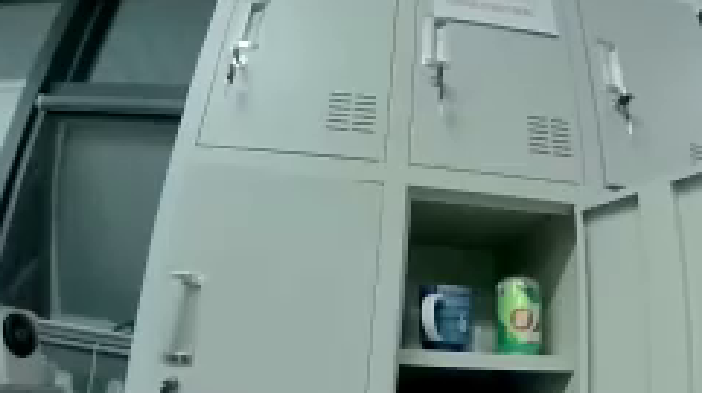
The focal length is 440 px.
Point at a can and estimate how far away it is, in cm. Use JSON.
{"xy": [519, 298], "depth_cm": 60.8}
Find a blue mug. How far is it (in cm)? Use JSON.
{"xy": [441, 304], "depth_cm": 58.8}
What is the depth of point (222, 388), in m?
0.461
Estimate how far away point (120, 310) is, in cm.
127.7
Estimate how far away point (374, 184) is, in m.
0.566
